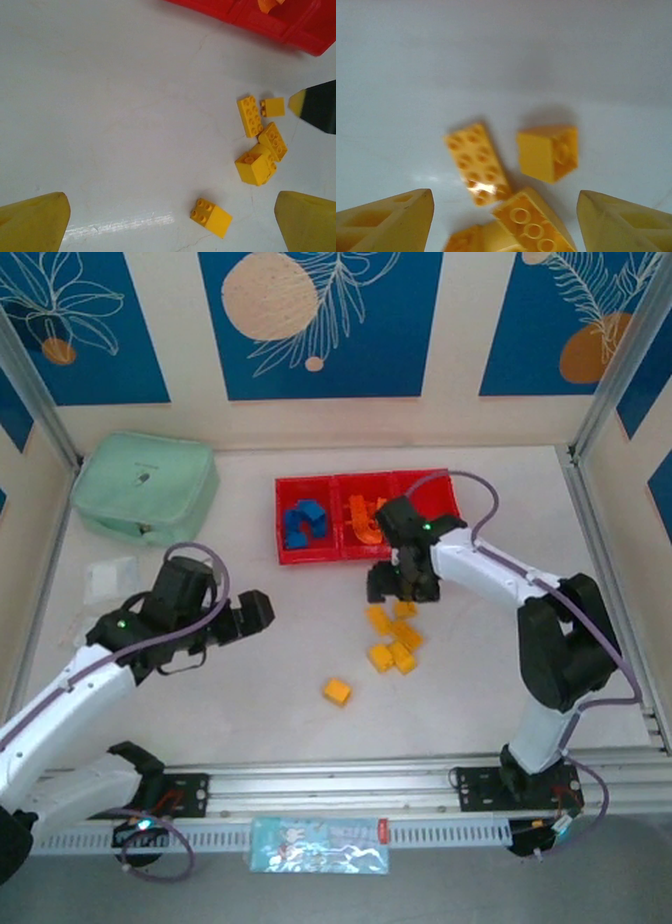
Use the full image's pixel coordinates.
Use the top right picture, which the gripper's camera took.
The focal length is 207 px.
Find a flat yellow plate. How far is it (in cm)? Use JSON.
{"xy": [478, 163], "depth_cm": 15.6}
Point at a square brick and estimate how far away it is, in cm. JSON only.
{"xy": [548, 152], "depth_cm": 12.8}
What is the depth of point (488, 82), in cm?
15.1
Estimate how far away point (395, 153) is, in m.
0.174
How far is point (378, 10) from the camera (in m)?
0.147
